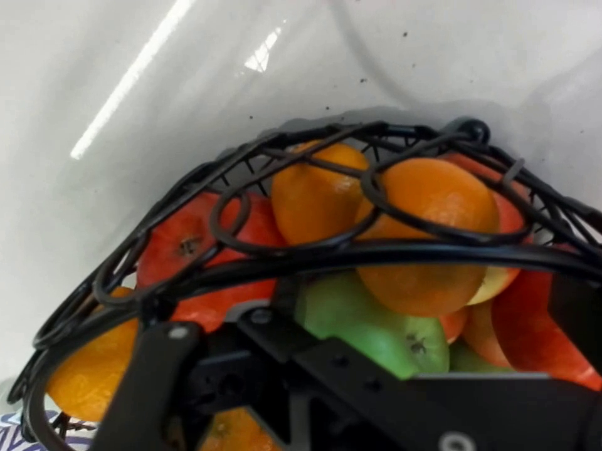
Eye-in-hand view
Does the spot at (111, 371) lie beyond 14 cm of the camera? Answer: Yes
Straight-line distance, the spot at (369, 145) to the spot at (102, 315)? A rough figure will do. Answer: They're about 12 cm apart.
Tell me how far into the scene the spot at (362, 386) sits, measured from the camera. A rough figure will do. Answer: Close to 8 cm.
